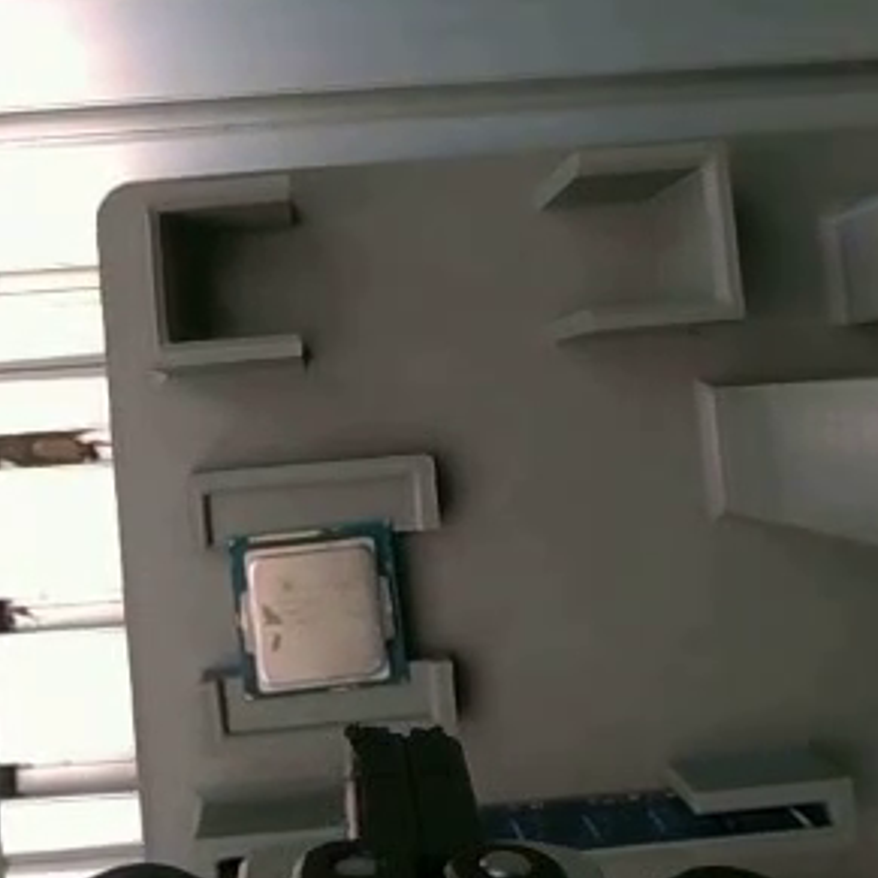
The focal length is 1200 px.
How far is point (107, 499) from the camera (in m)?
0.294
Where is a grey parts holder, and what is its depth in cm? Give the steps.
Position in the image: (659, 203)
Endpoints: (627, 148), (649, 331)
Size in pixels = √((649 - 627)² + (331 - 148)²) = 184 px
Actual size ≈ 4.0 cm
Distance from the camera = focal length · actual size / size in pixels = 1200 · 4.0 / 184 = 26.1 cm
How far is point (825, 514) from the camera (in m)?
0.228
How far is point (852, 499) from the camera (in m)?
0.214
